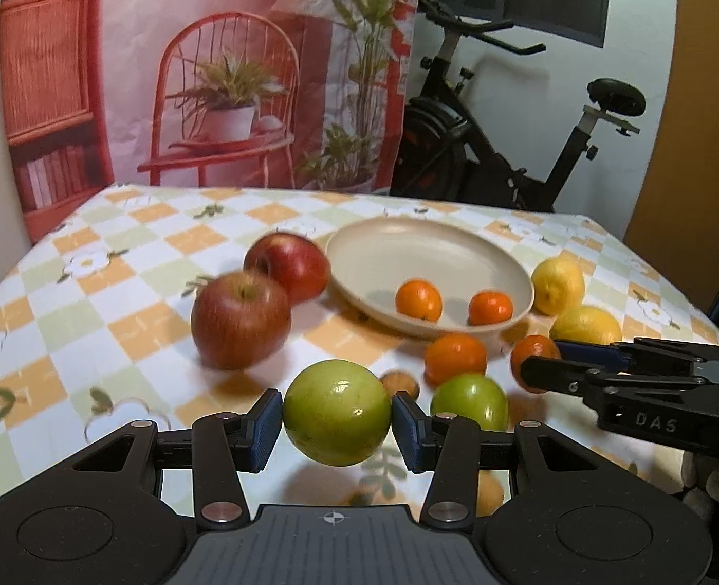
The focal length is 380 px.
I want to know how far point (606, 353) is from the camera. 21.1 cm
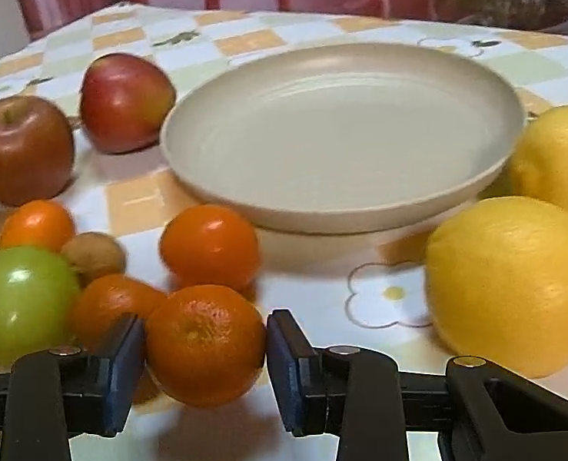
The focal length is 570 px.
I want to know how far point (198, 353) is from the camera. 13.5 cm
